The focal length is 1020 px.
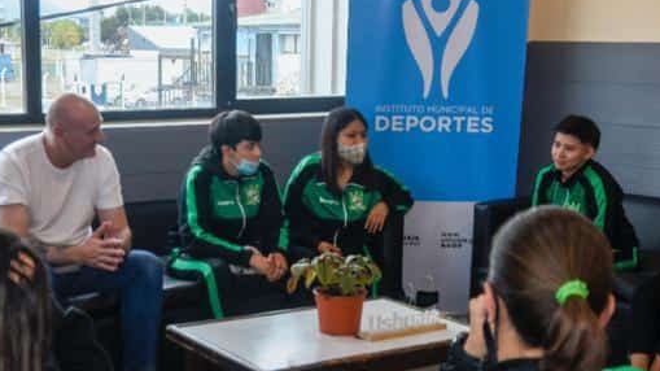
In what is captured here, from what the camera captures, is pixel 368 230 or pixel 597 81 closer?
pixel 368 230

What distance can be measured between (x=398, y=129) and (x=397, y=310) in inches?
67.8

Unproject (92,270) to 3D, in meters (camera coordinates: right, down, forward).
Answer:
(-0.94, 0.33, 3.97)

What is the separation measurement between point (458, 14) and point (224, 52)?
125 cm

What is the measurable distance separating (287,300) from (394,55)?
1.50 metres

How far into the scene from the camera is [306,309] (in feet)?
12.4

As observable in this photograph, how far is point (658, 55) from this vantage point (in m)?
5.43

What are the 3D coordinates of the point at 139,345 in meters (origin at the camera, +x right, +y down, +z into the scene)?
(-0.73, 0.62, 3.87)

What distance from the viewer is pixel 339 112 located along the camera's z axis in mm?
4668

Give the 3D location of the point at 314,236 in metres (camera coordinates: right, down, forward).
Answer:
(-0.07, 0.24, 4.66)

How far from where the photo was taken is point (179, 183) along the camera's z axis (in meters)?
5.26

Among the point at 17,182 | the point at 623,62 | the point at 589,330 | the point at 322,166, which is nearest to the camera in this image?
the point at 589,330

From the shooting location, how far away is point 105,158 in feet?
13.8

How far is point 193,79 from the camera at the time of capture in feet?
18.1

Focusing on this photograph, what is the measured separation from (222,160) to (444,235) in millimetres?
1420

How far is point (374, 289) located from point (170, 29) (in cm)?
196

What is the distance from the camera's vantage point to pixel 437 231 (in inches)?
208

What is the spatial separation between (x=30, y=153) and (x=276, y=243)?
119 centimetres

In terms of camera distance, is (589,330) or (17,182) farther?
(17,182)

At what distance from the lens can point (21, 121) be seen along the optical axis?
4.89 m

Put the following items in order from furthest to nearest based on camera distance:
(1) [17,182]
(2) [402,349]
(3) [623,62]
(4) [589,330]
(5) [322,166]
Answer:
(3) [623,62]
(5) [322,166]
(1) [17,182]
(2) [402,349]
(4) [589,330]

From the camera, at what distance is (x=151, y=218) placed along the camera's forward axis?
4846 mm

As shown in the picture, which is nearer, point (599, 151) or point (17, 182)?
point (17, 182)
